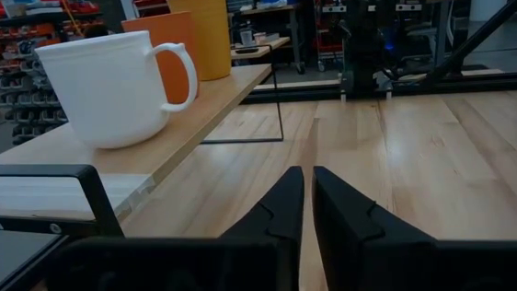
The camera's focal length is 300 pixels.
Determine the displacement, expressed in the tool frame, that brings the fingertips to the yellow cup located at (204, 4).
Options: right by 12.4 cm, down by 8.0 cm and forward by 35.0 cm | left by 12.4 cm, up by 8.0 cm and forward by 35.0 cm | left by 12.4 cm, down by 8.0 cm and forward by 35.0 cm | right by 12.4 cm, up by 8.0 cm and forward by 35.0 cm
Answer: left by 12.4 cm, up by 8.0 cm and forward by 35.0 cm
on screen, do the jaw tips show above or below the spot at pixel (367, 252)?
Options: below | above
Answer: above
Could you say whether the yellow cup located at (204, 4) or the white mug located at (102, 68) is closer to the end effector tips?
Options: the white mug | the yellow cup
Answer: the white mug
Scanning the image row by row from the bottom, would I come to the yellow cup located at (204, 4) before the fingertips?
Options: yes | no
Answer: no
